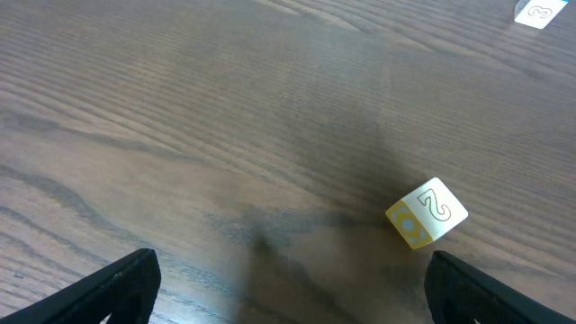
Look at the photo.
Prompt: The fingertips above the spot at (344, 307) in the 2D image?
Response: Yes.

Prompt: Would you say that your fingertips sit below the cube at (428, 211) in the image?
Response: Yes.

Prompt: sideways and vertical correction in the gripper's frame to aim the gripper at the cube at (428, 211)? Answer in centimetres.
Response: 8.2 cm to the right; 2.9 cm down.

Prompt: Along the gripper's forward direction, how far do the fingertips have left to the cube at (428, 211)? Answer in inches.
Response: ~2.8 in.

